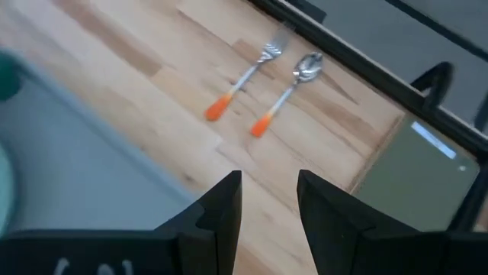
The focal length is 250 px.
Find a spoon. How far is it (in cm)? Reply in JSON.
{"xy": [307, 69], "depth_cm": 39.1}
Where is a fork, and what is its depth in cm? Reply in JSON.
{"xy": [273, 49], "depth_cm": 41.2}
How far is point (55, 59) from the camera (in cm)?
37.3
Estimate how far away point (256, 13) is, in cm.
43.2
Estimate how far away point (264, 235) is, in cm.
32.1
